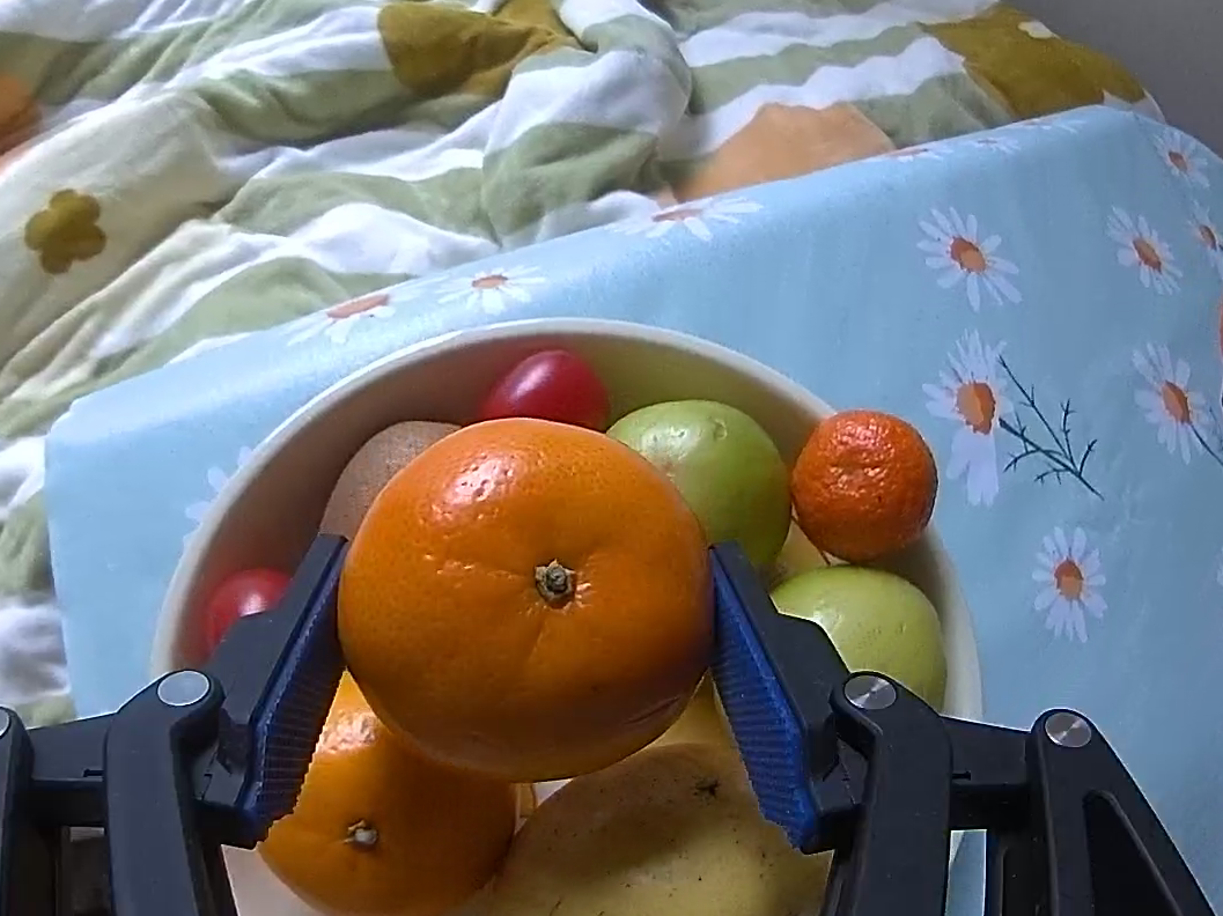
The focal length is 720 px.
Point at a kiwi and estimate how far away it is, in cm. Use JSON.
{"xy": [371, 458], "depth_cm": 16.5}
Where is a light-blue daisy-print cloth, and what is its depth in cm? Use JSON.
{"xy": [1111, 610], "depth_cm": 17.8}
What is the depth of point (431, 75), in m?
0.552
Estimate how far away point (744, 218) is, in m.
0.265
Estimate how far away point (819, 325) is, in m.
0.236
